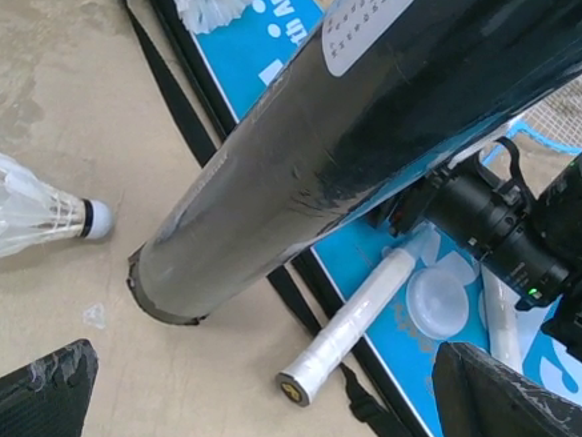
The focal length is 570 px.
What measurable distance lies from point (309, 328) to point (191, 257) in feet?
0.547

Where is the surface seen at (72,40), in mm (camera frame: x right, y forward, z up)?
(-166, 449, 135)

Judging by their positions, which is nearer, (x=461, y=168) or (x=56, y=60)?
(x=461, y=168)

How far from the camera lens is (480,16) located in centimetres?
13.8

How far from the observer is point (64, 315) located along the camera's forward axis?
37.5 cm

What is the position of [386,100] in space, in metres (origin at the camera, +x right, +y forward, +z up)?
(0.028, 0.168, 0.034)

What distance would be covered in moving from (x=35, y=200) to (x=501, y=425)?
0.306m

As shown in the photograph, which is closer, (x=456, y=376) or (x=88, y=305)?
(x=456, y=376)

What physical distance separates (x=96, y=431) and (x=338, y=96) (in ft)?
0.933

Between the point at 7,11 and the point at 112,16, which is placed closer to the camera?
the point at 7,11

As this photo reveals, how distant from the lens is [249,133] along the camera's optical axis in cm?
22.9

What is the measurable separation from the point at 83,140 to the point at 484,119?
333 mm

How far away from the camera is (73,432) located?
0.134 metres

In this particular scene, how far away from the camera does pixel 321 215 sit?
0.231 meters

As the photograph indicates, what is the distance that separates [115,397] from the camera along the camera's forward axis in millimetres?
370

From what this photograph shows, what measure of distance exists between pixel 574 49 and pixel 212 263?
20.8cm

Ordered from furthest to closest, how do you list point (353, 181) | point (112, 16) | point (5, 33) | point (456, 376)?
1. point (112, 16)
2. point (5, 33)
3. point (353, 181)
4. point (456, 376)

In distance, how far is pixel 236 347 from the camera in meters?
0.420

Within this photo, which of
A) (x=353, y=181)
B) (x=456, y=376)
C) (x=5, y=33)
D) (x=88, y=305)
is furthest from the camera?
(x=5, y=33)

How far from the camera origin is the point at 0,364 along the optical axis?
1.141 ft

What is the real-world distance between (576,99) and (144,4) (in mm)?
525

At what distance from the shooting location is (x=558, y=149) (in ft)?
2.171

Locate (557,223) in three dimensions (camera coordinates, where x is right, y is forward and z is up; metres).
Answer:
(0.168, 0.356, -0.003)
